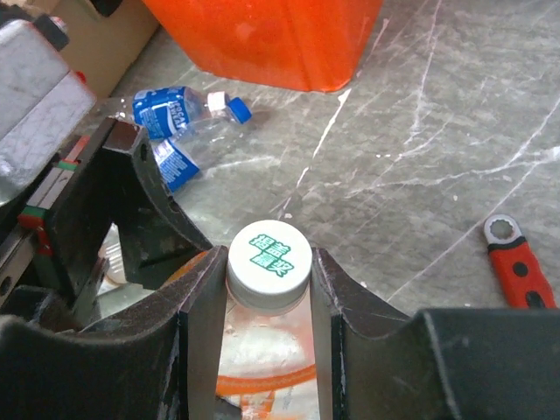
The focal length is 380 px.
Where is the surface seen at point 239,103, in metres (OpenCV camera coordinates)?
(-0.047, -0.124, 0.444)

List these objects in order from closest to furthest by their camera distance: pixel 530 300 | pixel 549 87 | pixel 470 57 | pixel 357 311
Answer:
1. pixel 357 311
2. pixel 530 300
3. pixel 549 87
4. pixel 470 57

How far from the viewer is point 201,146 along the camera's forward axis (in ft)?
1.575

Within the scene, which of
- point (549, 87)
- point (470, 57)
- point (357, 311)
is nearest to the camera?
point (357, 311)

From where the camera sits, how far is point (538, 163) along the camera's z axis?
37.7 cm

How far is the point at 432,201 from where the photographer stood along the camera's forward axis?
39.3 centimetres

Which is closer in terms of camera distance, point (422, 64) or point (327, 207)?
point (327, 207)

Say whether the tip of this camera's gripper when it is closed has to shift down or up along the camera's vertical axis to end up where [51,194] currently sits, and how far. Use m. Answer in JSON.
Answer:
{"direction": "up", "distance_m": 0.023}

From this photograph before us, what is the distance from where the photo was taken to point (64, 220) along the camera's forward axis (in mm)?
137

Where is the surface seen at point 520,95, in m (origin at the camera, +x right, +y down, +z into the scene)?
(0.262, -0.124, 0.405)

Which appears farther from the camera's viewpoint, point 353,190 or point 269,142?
point 269,142

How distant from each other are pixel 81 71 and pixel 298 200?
13.32 inches

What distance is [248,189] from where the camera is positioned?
45.6cm

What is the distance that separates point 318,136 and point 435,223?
0.550ft

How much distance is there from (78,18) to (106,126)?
0.393m

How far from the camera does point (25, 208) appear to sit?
0.129 meters

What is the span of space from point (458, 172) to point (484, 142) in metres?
0.045

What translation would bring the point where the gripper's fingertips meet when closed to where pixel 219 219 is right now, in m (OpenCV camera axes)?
(-0.069, -0.007, 0.304)

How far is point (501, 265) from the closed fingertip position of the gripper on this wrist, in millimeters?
286

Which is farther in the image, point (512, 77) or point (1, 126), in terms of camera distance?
point (512, 77)

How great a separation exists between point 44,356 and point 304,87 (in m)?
0.467

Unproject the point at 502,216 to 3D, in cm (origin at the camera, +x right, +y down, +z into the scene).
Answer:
(21.6, 0.6, 36.2)

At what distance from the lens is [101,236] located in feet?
0.562

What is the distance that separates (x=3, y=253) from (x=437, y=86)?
443 mm

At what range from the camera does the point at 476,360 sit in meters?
0.031

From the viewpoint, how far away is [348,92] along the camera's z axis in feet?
1.520

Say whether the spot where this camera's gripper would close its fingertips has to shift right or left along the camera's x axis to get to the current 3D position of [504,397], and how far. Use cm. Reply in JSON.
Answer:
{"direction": "right", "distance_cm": 2.1}
